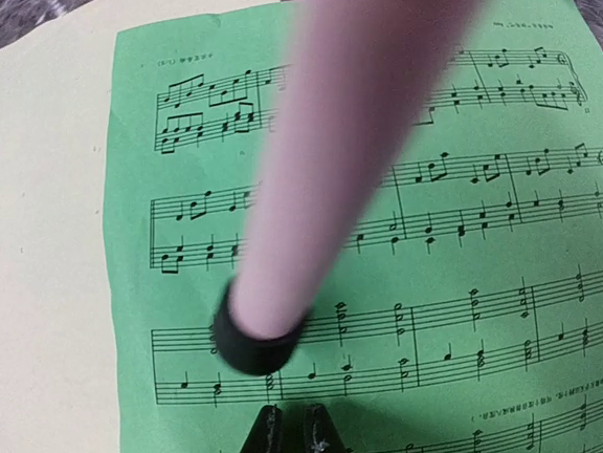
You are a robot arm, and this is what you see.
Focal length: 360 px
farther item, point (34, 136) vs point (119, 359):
point (34, 136)
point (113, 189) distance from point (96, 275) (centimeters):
3.3
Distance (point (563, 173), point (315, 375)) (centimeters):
10.3
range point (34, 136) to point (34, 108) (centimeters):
2.0
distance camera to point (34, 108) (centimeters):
14.3
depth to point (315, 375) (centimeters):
9.6
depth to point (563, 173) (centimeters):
9.8
